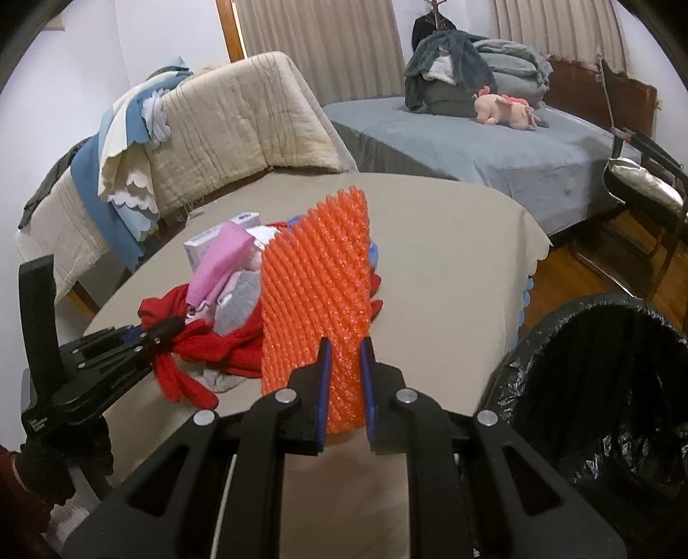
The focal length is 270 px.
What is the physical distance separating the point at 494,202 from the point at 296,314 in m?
0.340

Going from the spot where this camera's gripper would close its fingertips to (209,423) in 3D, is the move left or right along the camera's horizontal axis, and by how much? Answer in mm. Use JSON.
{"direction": "left", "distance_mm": 40}

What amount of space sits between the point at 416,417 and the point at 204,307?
0.718ft

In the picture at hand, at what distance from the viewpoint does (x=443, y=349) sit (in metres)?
0.201

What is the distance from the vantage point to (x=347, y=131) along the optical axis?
45.96 inches

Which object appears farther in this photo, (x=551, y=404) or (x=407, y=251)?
(x=407, y=251)

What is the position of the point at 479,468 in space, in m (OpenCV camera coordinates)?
(0.036, 0.050, 0.051)

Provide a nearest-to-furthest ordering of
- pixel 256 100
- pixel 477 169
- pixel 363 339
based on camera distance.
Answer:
1. pixel 363 339
2. pixel 256 100
3. pixel 477 169

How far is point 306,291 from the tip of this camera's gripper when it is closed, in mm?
40

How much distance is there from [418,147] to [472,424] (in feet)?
2.675

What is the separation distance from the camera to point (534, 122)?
77.4cm

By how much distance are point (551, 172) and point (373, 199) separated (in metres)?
0.707

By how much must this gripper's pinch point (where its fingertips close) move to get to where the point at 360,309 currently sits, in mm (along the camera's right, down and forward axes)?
(6, -23, 1)

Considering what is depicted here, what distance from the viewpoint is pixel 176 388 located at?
155 mm

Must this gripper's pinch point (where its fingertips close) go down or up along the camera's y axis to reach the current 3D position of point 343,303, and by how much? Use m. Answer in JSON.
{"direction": "up", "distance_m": 0.026}

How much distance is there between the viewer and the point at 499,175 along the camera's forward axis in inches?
22.54

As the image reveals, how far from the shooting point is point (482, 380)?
175 millimetres

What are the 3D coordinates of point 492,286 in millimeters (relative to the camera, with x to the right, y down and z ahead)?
(148, 4, 236)

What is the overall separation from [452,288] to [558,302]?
2.705 ft

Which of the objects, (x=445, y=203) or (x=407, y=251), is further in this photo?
(x=445, y=203)

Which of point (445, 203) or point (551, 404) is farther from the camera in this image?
point (445, 203)

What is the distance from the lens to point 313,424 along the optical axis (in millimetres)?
68

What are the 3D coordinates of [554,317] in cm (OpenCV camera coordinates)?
(18.3, 3.1, 17.5)

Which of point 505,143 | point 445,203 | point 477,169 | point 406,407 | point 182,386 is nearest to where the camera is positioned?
point 406,407

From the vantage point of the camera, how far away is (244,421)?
6.4 cm

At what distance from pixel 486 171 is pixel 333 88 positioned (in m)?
2.103

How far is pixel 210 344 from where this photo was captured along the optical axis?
0.634 ft
